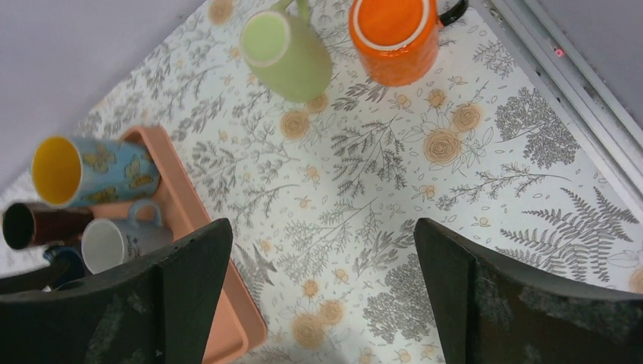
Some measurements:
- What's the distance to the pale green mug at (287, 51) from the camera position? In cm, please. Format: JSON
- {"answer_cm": 31.9}
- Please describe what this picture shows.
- The picture shows several colored mugs, some standing or lying on a surface with a floral pattern and others gathered in a tray, with two dark gripper fingers in the foreground.
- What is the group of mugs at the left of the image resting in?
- A reddish-orange tray.
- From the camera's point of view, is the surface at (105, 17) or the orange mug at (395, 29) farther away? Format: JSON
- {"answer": "surface at (105, 17)"}
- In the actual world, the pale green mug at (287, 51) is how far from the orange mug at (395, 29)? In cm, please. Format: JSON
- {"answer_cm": 10.4}
